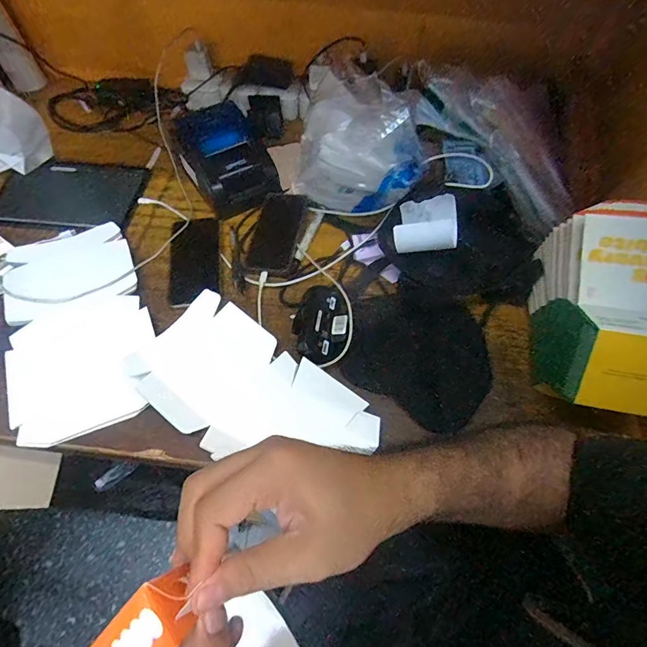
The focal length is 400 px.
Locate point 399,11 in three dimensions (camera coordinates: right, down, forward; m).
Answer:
(0.127, -0.524, 0.672)

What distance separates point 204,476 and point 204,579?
0.177 feet

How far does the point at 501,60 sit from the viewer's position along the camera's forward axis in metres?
0.572

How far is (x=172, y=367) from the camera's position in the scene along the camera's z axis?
1.747 feet

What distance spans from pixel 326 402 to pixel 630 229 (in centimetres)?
41.7

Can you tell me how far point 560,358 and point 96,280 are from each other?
25.23 inches

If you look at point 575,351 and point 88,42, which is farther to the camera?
point 88,42

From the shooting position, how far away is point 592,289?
17.42 inches

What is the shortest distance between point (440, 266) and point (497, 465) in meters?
0.353

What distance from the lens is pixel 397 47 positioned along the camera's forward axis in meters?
0.725

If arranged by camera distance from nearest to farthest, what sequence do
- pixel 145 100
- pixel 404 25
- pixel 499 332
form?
pixel 499 332
pixel 404 25
pixel 145 100

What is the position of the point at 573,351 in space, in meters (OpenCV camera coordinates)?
(0.280, 0.032, 0.449)

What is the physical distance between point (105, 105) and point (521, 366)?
36.43 inches

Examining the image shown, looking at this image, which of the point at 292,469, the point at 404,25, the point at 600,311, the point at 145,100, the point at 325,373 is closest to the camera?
the point at 292,469

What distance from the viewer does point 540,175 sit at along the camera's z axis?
65.5 cm

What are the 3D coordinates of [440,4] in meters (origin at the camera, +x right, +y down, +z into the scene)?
(0.173, -0.471, 0.590)

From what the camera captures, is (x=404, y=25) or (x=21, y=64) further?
(x=21, y=64)

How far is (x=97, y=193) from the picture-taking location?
738 millimetres

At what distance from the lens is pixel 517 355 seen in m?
0.569

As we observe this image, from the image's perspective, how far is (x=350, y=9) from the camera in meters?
0.744

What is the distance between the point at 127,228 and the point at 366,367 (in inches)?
18.69

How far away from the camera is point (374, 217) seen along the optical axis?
0.664 m

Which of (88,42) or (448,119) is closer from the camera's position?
(448,119)
